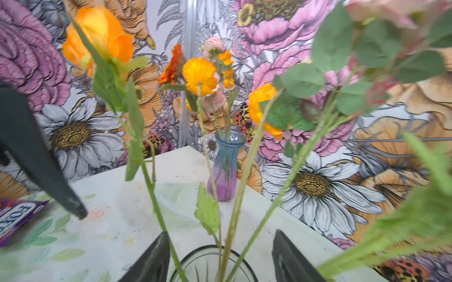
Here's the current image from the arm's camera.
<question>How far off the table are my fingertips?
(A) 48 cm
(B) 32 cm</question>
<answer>(B)</answer>
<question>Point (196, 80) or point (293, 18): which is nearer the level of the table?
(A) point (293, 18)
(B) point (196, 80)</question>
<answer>(B)</answer>
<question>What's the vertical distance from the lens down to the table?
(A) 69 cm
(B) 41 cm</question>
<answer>(B)</answer>
